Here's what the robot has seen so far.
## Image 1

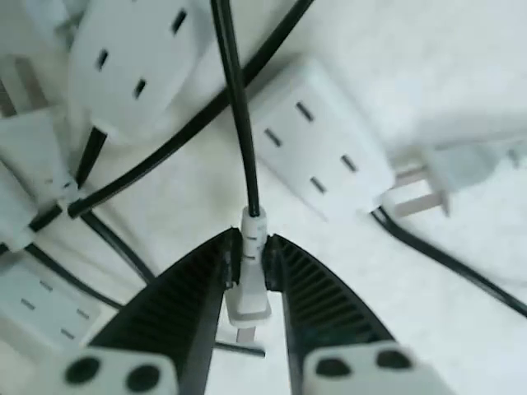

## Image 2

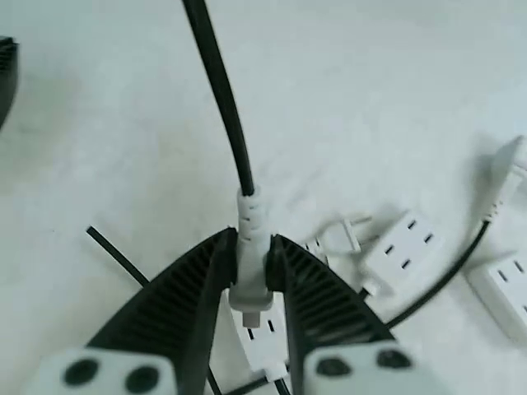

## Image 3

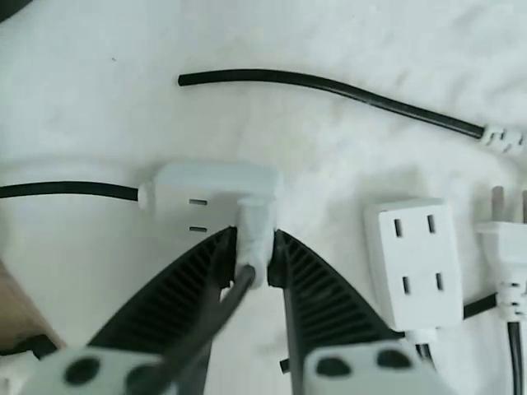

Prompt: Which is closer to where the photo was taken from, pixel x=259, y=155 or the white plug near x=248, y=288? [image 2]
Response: It looks like the white plug near x=248, y=288 is nearer.

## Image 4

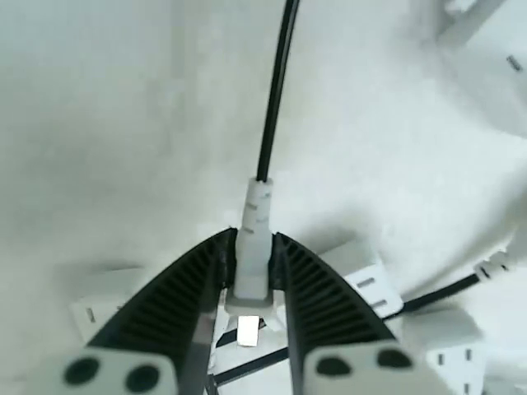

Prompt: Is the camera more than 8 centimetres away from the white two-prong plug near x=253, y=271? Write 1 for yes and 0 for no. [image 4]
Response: 1

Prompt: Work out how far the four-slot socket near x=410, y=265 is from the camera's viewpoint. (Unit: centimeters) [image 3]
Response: I'd say 14.5 centimetres.

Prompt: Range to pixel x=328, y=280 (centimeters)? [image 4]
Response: It's about 10.5 centimetres away.

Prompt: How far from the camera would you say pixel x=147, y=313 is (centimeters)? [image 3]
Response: Looks like 9.1 centimetres.

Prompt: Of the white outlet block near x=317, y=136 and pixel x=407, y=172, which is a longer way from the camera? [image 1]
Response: Pixel x=407, y=172, I'd say.

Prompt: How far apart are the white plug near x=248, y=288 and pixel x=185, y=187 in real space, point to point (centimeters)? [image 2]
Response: roughly 15.4 centimetres

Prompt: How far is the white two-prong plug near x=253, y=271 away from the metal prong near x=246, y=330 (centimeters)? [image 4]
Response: Close to 2.4 centimetres.

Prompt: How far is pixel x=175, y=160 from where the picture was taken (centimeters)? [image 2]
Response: Pixel x=175, y=160 sits about 28.4 centimetres away.

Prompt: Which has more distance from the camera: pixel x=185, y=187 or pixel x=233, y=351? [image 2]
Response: Probably pixel x=185, y=187.

